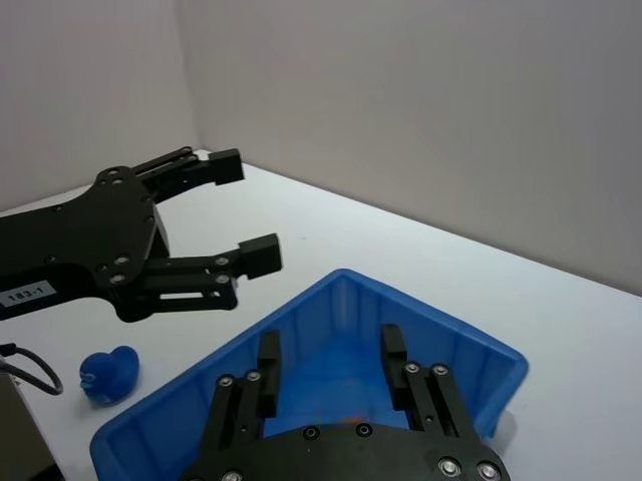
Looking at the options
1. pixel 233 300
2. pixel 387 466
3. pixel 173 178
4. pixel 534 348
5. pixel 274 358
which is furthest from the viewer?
pixel 534 348

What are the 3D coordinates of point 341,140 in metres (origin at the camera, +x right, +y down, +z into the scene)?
(0.035, -0.159, 0.626)

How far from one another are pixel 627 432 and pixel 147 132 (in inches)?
33.67

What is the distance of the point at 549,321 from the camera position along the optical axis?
1.322 ft

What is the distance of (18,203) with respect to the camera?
68.6 cm

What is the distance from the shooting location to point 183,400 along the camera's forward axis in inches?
10.88

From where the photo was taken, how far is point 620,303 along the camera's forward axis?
418mm

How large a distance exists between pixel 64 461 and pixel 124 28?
0.699 m

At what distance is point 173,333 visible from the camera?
1.372 ft

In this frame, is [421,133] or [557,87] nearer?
[557,87]

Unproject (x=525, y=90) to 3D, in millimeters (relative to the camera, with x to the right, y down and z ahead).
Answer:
(223, -163, 424)

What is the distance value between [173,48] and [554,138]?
2.300 feet

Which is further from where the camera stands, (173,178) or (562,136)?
(562,136)

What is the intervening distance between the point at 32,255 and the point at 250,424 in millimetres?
120

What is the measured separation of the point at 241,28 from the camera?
66.4 centimetres

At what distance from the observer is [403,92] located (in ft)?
1.711

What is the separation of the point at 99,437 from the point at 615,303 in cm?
48.7

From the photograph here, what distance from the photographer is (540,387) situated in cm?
33.9

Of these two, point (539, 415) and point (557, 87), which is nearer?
point (539, 415)

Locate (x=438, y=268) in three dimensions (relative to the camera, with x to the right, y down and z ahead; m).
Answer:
(0.147, 0.033, 0.486)

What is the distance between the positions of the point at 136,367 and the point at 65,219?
0.733ft

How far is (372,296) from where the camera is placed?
1.157 feet

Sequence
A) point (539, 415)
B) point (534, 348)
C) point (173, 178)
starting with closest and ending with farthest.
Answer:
point (173, 178), point (539, 415), point (534, 348)
